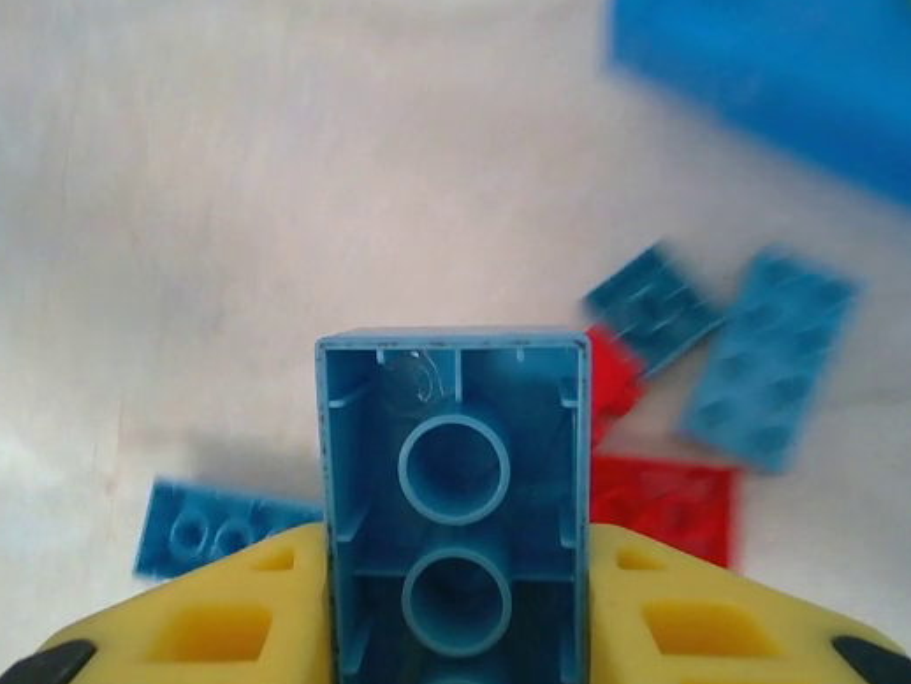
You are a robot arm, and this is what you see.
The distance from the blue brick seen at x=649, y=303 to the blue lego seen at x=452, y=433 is 14.7 cm.
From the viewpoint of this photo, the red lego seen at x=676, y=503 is 19.9 cm away.
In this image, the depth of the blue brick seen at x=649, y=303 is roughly 21.5 cm.
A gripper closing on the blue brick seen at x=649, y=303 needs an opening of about 2.8 cm.
